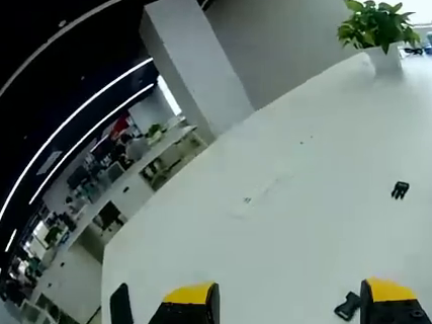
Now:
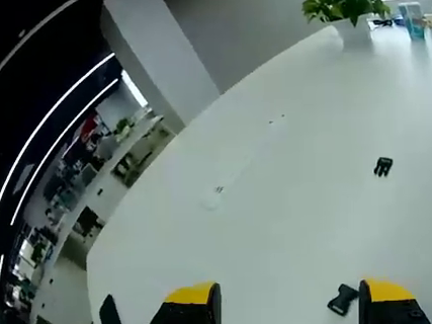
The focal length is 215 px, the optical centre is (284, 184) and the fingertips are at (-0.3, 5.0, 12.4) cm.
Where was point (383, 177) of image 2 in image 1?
[400, 200]
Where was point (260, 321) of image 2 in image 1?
[268, 322]
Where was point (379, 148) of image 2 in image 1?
[398, 171]
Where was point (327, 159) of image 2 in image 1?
[349, 180]
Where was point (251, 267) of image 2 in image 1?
[266, 273]
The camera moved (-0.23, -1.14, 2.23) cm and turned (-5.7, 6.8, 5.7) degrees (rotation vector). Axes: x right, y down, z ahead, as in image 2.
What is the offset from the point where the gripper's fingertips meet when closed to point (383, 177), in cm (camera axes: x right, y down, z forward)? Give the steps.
Match in image 1: (400, 200)
Lens distortion: too large to triangulate
Depth ≈ 25.6 cm
Right of the camera ≈ 12.8 cm
Down from the camera ≈ -0.9 cm
From the fingertips = (right, down, depth) - fingertips = (12.8, -0.9, 25.6) - (-0.3, 5.0, 12.4) = (13.1, -5.9, 13.2) cm
Between the fingers? no
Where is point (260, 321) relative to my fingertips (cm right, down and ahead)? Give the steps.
Match in image 1: (268, 322)
Lens distortion: noticeable, but triangulation still works here
With the camera's turn undone = (268, 322) rotated by (5.7, -6.8, -5.7) degrees = (256, 297)
Parallax in y = 297 - 321 = -24 px
Pixels from centre = 297 - 184 = 113 px
Depth = (focal length * move down - pixels from centre * move ahead) / parallax = (215 * (-1.14) - 113 * 2.23) / (-24) = (-245.1 - 251.99) / (-24) = -497.09 / (-24) = 20.7 cm
Right of the camera ≈ -2.7 cm
Down from the camera ≈ 15.5 cm
From the fingertips = (right, down, depth) - fingertips = (-2.7, 15.5, 20.7) - (-0.3, 5.0, 12.4) = (-2.4, 10.5, 8.3) cm
Between the fingers? no
